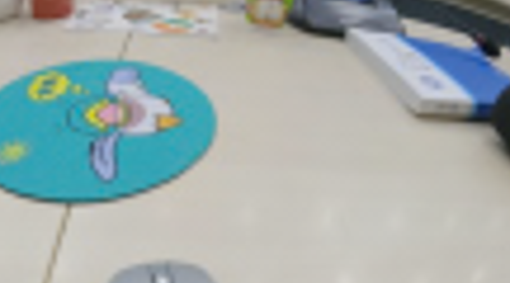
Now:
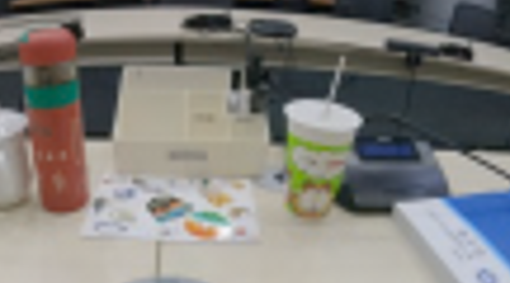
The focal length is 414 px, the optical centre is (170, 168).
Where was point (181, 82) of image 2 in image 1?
out of view
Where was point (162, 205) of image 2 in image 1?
[136, 14]
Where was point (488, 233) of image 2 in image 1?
[437, 60]
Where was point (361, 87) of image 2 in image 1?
hidden
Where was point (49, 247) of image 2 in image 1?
[35, 37]
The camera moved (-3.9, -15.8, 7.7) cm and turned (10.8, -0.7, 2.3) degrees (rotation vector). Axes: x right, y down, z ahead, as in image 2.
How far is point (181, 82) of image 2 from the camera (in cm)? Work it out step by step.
In image 1: out of view, so can't triangulate
Estimated depth: about 64.6 cm
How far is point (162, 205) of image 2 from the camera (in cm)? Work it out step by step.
In image 1: (136, 14)
Lens distortion: too large to triangulate
Estimated depth: about 52.9 cm
